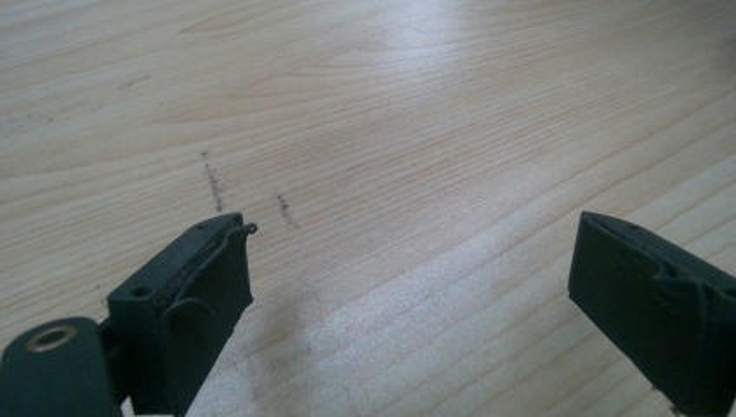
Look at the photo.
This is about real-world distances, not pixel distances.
What distance separates the spot at pixel (273, 287) from the spot at pixel (353, 148)?
Answer:
Straight line: 0.061 m.
How much distance separates the camera from the spot at pixel (183, 99)?
Answer:
It's 0.163 m away.
How far is it from the spot at pixel (268, 325) over to the spot at pixel (183, 99)?
Answer:
My estimate is 0.108 m.
what's the real distance the spot at pixel (144, 141) to the spot at pixel (410, 395)
Answer:
It comes to 0.138 m.
Tell me the distance from the viewpoint to the spot at pixel (353, 148).
Answer:
About 0.149 m.
Which is further into the scene, the spot at pixel (144, 141) or the spot at pixel (273, 287)?
Answer:
I'd go with the spot at pixel (144, 141).
I'd like the distance from the camera to the spot at pixel (410, 395).
Answer:
It's 0.105 m away.
the depth at the spot at pixel (405, 343)?
Answer:
I'd say 0.112 m.
